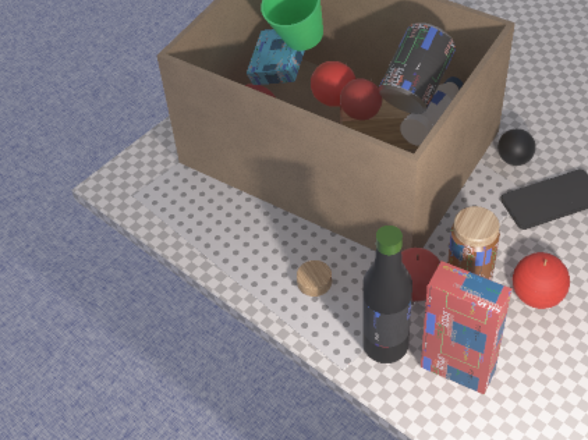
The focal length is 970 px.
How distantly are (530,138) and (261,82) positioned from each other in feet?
1.350

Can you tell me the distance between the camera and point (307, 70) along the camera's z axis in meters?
1.611

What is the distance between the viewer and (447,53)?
1.335 meters

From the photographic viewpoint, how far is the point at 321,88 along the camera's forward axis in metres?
1.413

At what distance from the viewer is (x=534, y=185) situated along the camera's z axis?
142.1 cm

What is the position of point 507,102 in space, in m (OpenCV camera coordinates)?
(0.345, -0.190, 1.546)

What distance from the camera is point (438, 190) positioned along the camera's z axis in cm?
132.1

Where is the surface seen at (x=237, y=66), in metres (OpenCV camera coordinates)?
(-0.089, -0.241, 1.516)

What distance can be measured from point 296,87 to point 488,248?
0.511 metres

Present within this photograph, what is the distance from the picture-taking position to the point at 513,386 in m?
1.230

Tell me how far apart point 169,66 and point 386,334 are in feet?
1.544

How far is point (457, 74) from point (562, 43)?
28.5 centimetres

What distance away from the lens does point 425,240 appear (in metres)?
1.367

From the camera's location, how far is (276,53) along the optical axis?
1447mm
